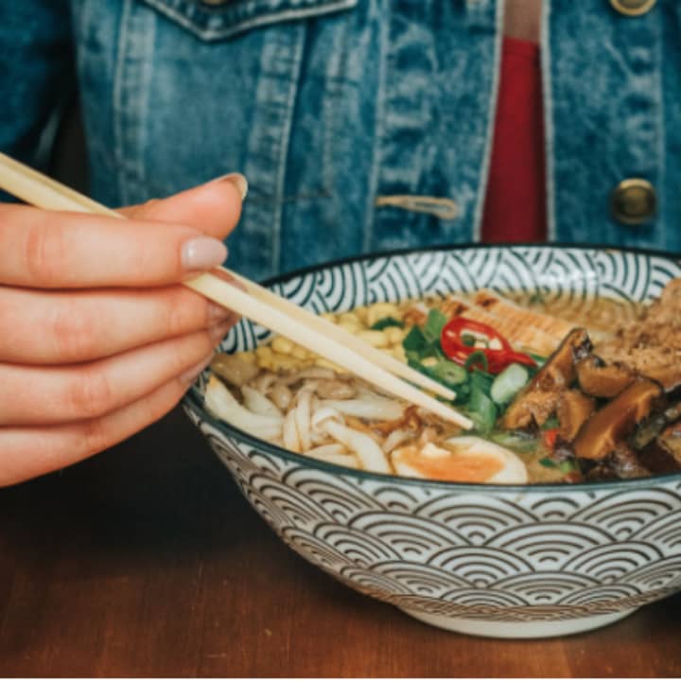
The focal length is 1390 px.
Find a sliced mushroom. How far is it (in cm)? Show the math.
Position in the image: (548, 383)
Endpoints: (513, 428), (585, 331)
Span in the image = √((585 − 513)² + (428 − 331)²) = 121 px
Real span ≈ 4.3 cm
Depth = focal length × real span / span in the image = 1390 × 4.3 / 121 = 49.4 cm
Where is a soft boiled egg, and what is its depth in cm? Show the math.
Position in the image: (461, 462)
Endpoints: (392, 458), (526, 468)
Span in the image = √((526 − 392)² + (468 − 458)²) = 134 px
Real span ≈ 4.4 cm
Depth = focal length × real span / span in the image = 1390 × 4.4 / 134 = 45.6 cm
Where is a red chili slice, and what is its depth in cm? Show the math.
Position in the image: (466, 351)
Endpoints: (442, 331), (535, 365)
Span in the image = √((535 − 442)² + (365 − 331)²) = 99 px
Real span ≈ 3.9 cm
Depth = focal length × real span / span in the image = 1390 × 3.9 / 99 = 54.8 cm
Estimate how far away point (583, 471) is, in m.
0.451
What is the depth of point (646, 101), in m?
0.757
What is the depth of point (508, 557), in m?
0.410
